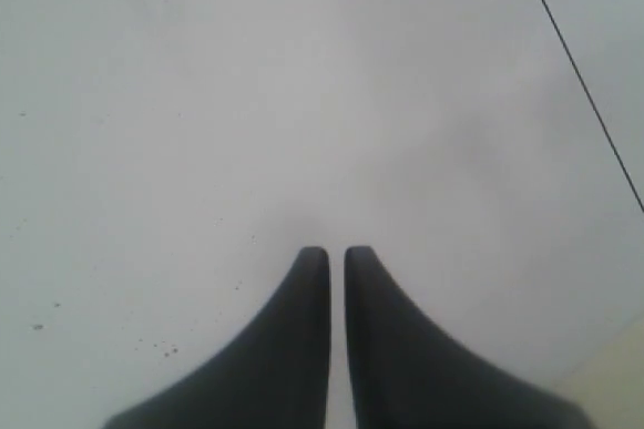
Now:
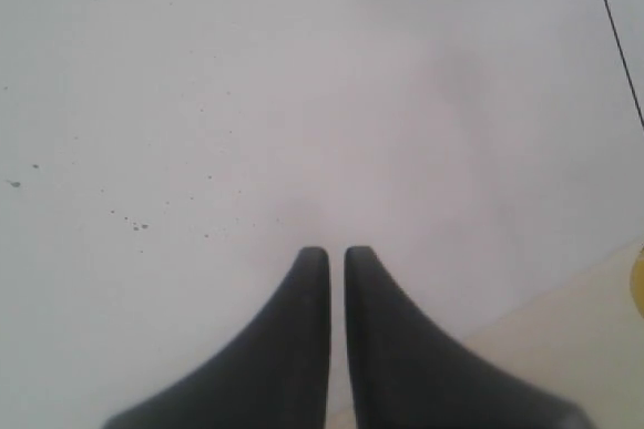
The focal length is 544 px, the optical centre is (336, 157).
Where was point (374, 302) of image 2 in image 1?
on the gripper
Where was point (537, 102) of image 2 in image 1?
[557, 161]
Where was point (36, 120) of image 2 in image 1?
[50, 258]
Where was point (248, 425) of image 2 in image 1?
on the gripper
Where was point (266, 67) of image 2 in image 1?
[281, 166]
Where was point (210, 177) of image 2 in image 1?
[235, 291]
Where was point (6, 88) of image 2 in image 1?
[16, 229]
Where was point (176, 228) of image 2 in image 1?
[205, 351]
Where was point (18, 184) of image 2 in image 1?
[37, 329]
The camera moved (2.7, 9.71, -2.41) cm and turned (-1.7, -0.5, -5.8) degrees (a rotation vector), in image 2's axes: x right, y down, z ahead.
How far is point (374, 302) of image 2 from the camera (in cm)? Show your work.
Match in image 1: it moves with the camera, so can't triangulate
Depth by eye ≈ 8.8 cm
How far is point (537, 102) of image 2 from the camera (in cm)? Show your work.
Match in image 1: (557, 161)
Lens distortion: small
With the camera's turn undone = (557, 161) rotated by (1.7, 0.5, 5.8) degrees = (562, 167)
Shift in y = 167 - 102 = 65 px
Pixels from centre = 167 - 157 = 10 px
Depth = (focal length · move down - pixels from centre · move ahead) / shift = (544 · 9.71 - 10 · (-2.41)) / 65 = (5282.24 - (-24.1)) / 65 = 5306.34 / 65 = 81.6 cm
